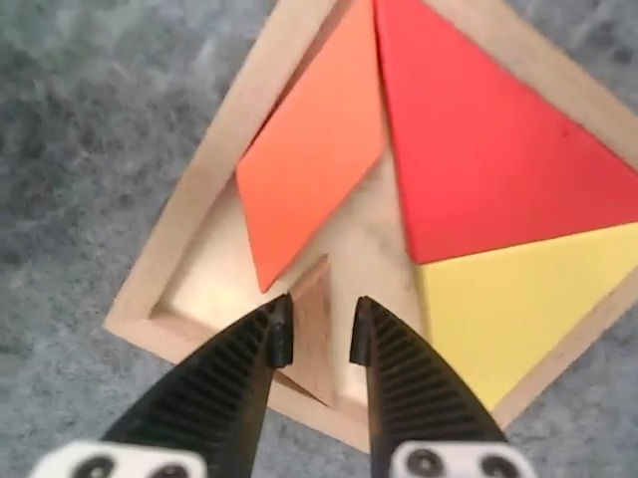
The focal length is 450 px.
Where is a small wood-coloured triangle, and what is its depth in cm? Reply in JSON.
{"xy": [311, 344], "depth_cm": 12.7}
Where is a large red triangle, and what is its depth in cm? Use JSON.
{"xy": [478, 150], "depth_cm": 10.6}
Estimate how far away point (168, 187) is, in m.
0.119
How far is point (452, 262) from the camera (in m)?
0.118
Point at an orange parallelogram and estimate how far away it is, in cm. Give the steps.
Location: (313, 169)
Opposite edges: (272, 115), (362, 177)
Span in the image = √((362 - 272)² + (177 - 115)²) = 109 px
Real span ≈ 2.6 cm
Distance from the camera = focal length · real span / span in the image = 450 · 2.6 / 109 = 10.7 cm
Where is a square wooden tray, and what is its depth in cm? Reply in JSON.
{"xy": [189, 219], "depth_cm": 11.4}
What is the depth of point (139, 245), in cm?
12.5
